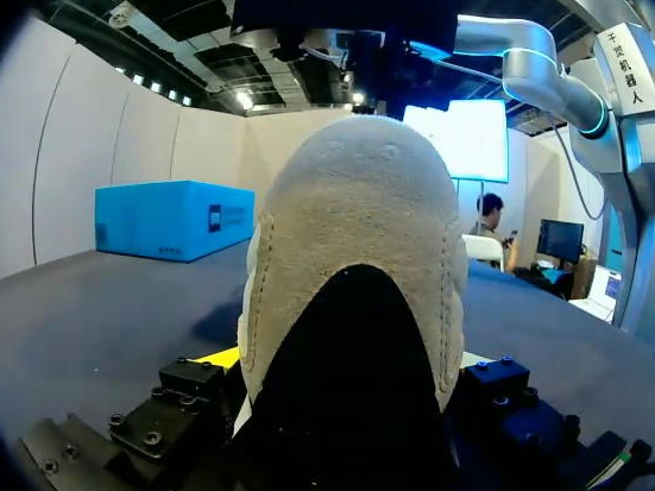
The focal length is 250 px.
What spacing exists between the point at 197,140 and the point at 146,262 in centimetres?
243.5

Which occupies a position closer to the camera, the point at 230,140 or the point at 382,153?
the point at 382,153

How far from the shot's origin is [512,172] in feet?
6.08

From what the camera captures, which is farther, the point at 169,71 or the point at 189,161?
the point at 169,71

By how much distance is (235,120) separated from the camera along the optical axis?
2501 mm

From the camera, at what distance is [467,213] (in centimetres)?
202.0

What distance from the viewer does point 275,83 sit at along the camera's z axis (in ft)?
15.07

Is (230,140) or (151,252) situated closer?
(151,252)

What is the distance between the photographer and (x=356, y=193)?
0.256ft

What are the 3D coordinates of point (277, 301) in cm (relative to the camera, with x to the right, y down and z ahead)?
(-1.6, 1.7, 7.5)

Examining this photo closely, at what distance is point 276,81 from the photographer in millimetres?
4558

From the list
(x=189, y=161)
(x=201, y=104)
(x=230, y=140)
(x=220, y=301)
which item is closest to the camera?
(x=220, y=301)

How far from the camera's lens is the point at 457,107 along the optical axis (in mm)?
1531

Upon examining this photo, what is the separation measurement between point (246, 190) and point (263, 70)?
5247mm

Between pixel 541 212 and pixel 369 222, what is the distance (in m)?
2.92

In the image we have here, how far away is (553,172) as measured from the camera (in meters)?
1.88

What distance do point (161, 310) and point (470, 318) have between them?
1.070 feet

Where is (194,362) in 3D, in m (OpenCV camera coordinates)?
(-0.052, 0.044, 0.080)

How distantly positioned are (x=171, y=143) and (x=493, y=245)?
2965mm

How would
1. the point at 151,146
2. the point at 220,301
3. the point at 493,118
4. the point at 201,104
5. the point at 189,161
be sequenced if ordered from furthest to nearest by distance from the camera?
1. the point at 201,104
2. the point at 189,161
3. the point at 151,146
4. the point at 493,118
5. the point at 220,301

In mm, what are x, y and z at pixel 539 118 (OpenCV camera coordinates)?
(3939, -2490, 3020)

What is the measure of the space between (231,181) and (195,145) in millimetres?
596

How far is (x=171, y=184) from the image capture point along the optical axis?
0.37 meters
